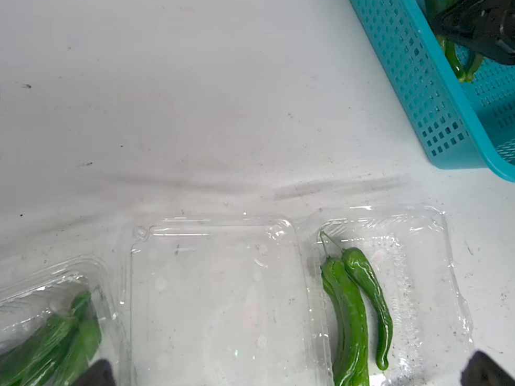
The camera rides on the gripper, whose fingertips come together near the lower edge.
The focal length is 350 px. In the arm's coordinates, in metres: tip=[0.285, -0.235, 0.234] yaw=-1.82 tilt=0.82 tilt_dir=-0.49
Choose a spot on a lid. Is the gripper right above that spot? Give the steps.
Lid: pixel (217, 293)
Spot straight below the gripper: (218, 324)
Gap right in the image ≈ -0.002 m
Gap up in the image ≈ 0.023 m
Image right, in the arm's axes = (cos(yaw), sin(yaw)) = (cos(-1.82), sin(-1.82)) = (-0.247, -0.969)
Image up, in the arm's axes = (-sin(yaw), cos(yaw)) = (0.969, -0.247)
Move = gap right × image right + gap up × image up = -0.002 × (-0.247, -0.969) + 0.023 × (0.969, -0.247) = (0.023, -0.004) m
New position = tip + move = (0.285, -0.235) + (0.023, -0.004) = (0.308, -0.239) m
Distance to move = √(0.023² + (-0.004)²) = 0.023 m
Lined up (within 0.02 m)? 0.023 ≥ 0.02, so no
